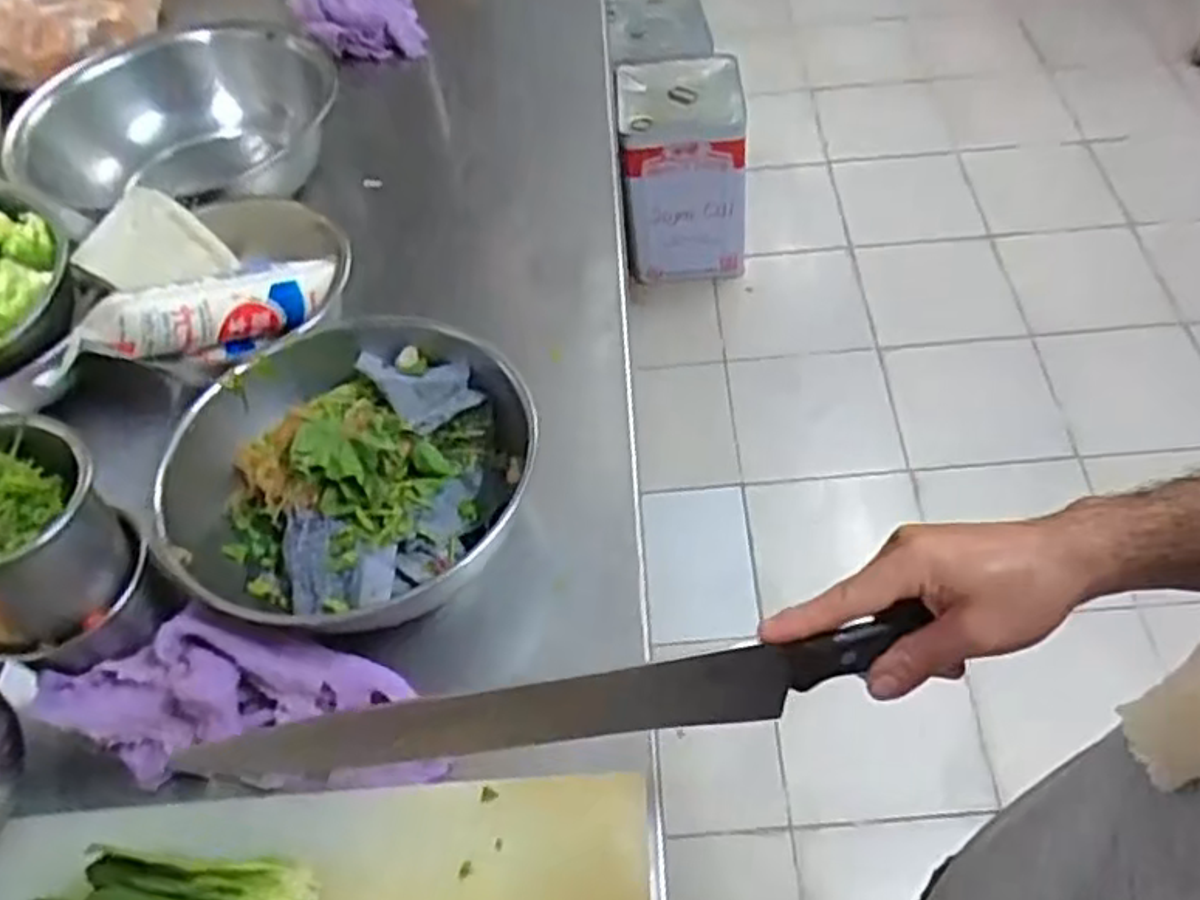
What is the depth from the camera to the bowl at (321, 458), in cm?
56.1
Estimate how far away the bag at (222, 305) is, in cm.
61.9
